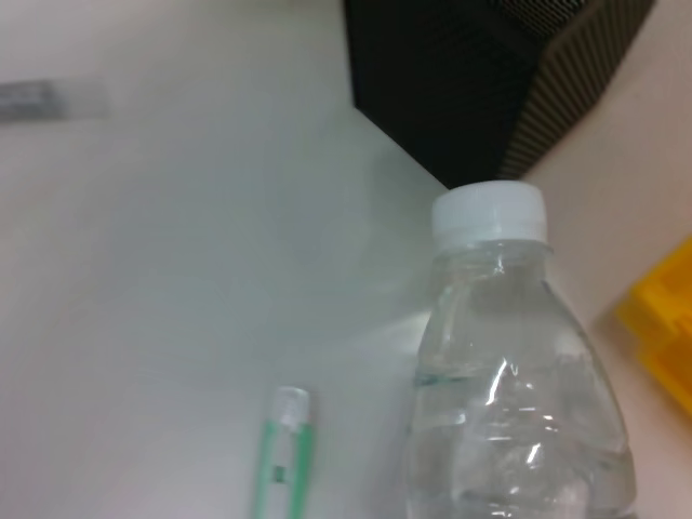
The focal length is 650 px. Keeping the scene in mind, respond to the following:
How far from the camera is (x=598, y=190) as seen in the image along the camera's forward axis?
0.254 m

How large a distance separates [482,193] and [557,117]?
0.177ft

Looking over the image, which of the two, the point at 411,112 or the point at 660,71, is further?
the point at 660,71

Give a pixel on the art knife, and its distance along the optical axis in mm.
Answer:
(283, 455), 219 mm

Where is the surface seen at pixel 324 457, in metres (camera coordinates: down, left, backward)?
(0.068, 0.010, -0.227)

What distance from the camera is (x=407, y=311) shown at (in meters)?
0.242

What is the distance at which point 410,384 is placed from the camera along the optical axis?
0.234 m

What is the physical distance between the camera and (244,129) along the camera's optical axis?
267 mm

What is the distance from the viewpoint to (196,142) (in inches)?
10.46

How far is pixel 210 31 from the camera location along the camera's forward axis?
28.1 centimetres

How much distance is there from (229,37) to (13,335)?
14.7cm

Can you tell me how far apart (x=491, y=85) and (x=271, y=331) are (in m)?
0.118

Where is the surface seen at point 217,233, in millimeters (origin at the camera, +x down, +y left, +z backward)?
(-11, 52, -254)

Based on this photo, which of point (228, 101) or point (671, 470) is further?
point (228, 101)

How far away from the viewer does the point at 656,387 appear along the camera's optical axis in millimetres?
230

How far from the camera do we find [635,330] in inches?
7.98

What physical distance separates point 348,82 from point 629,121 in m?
0.113
